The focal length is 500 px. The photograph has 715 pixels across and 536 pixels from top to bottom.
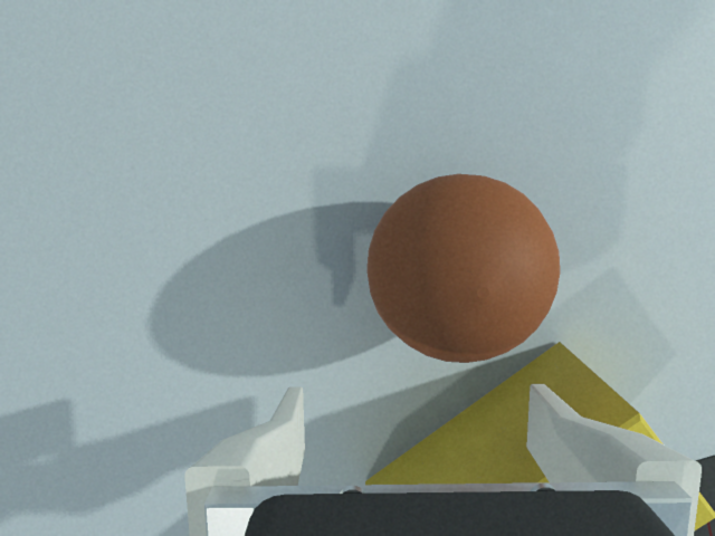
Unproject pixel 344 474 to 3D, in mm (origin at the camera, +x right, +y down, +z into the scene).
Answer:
(-5, 82, 200)

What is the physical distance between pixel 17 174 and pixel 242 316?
92 mm

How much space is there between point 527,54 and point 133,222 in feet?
0.484

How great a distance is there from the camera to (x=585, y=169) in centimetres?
17.4

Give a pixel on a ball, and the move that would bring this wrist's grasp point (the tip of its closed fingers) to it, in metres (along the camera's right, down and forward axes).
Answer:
(463, 268), offset (0.010, -0.041, -0.013)

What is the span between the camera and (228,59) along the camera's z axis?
0.546 feet

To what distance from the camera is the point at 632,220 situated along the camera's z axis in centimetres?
17.8

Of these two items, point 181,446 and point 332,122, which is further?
point 181,446

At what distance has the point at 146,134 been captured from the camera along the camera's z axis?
17.1 cm

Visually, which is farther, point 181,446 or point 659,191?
point 181,446

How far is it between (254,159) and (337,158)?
0.029 meters

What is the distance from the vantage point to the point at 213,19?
0.537 ft

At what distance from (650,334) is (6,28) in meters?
0.249

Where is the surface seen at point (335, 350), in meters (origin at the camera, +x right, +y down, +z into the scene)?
(-0.008, 0.031, 0.188)

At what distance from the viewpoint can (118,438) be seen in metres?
0.196

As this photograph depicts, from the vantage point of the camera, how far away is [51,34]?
0.539 ft

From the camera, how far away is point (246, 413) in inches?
7.63
